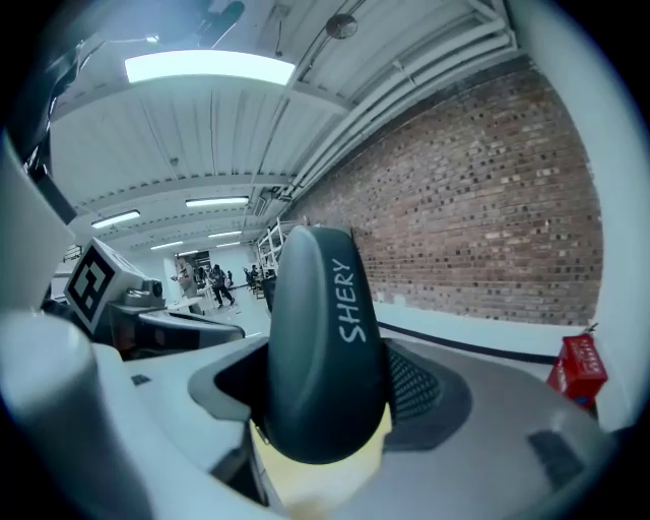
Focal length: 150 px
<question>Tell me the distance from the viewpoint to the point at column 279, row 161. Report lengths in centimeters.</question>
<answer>The camera is 225.5cm from the point at column 279, row 161.</answer>
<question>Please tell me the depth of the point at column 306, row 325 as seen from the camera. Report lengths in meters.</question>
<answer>0.068m or so.</answer>
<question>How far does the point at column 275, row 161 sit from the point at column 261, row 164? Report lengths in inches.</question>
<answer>It comes to 9.4in.</answer>
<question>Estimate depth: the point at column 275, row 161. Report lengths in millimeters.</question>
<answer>It's roughly 2226mm from the lens.</answer>
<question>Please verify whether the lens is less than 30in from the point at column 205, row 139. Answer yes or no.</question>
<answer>No</answer>
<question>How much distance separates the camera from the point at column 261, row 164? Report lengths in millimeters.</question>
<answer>2172mm or so.</answer>
